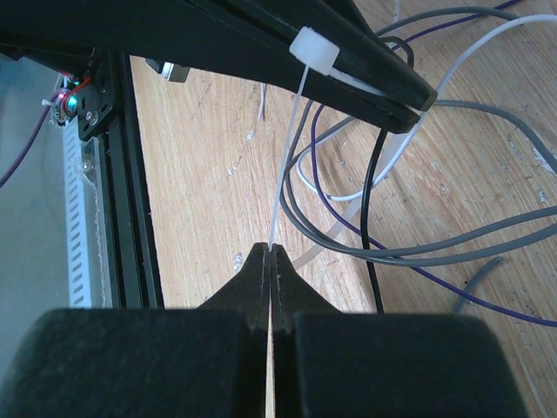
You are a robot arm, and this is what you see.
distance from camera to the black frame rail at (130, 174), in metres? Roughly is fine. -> 0.31
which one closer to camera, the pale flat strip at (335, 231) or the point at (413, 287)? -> point at (413, 287)
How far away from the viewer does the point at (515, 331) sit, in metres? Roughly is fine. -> 0.13
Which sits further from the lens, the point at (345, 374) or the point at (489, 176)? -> point at (489, 176)
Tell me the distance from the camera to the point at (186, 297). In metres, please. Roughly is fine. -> 0.24
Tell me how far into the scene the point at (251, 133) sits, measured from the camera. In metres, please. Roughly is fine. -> 0.23
